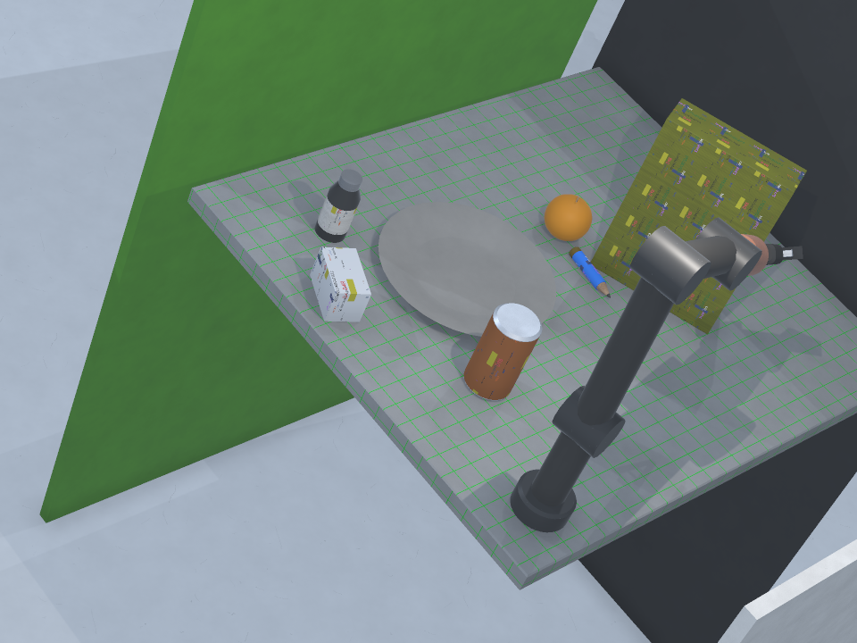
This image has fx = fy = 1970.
Where along the depth axis is pixel <678, 134>, counting from the camera?
roughly 262 cm
Range to the marker @ <589, 271>?
roughly 277 cm
How much farther from the viewer is pixel <51, 68> than pixel <471, 369>?
roughly 147 cm
How far is the marker @ <589, 271> away from the plate @ <463, 265>?
roughly 19 cm
Tell me the distance from the viewpoint to the plate @ <463, 265>.
roughly 271 cm
Tell me the distance from the camera to the box @ <340, 284>.
roughly 253 cm
